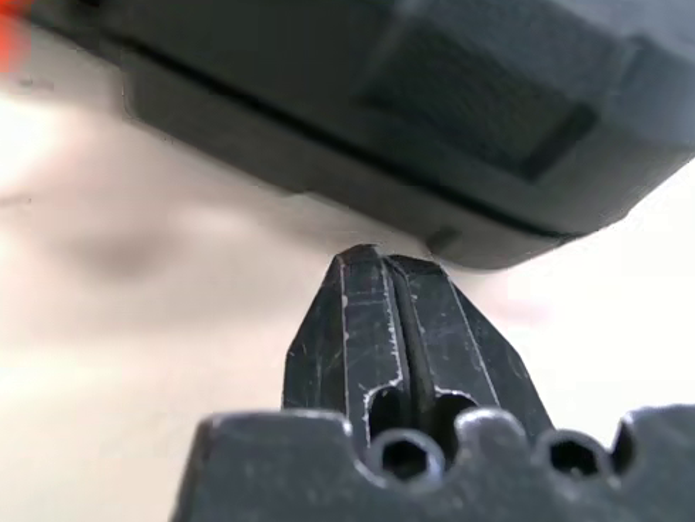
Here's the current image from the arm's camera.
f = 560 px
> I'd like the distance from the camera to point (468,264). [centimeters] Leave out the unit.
13.5
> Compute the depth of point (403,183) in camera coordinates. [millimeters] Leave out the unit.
111
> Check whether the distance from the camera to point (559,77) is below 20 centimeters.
yes
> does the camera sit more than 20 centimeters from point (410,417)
no
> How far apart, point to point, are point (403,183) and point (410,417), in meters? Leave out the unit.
0.057
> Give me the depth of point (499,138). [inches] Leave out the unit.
3.7
